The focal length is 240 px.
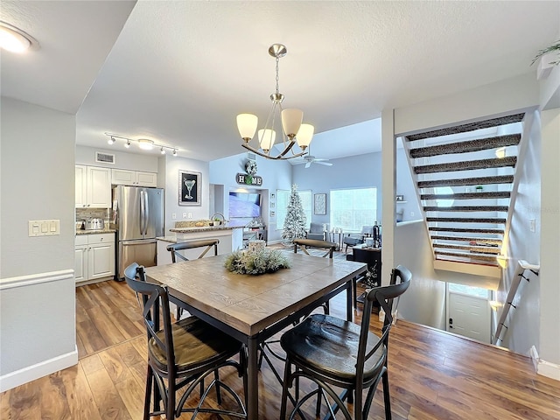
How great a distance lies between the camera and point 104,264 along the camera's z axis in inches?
171

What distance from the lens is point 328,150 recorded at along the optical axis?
8422 millimetres

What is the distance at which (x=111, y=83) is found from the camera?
2156 mm

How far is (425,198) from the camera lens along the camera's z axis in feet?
11.4

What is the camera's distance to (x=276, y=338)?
2459 mm

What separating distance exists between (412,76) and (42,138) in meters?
3.00

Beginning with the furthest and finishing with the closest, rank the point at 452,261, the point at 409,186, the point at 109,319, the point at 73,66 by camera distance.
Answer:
the point at 409,186
the point at 452,261
the point at 109,319
the point at 73,66

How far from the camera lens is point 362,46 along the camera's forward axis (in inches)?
64.9

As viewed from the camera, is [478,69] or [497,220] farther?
[497,220]

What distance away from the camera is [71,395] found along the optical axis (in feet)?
5.59

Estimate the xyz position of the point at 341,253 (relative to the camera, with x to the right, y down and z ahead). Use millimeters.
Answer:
(1938, 1361, 7645)

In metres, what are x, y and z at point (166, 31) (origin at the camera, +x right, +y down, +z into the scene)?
(-0.71, -1.12, 1.52)

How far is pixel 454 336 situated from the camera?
2.48m

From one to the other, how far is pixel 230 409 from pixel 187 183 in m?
4.59

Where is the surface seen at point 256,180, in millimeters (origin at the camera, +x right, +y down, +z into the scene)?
(-809, -1022, 8484)

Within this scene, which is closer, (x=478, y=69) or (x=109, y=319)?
(x=478, y=69)

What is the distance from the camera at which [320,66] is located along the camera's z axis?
1.88 meters

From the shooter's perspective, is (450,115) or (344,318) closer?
(450,115)

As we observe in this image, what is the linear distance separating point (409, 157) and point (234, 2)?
2.62 m

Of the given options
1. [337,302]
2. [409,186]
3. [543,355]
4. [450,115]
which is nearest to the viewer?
[543,355]

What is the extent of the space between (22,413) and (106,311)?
1652mm

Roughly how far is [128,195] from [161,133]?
1630 millimetres

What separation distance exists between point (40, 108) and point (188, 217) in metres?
3.74
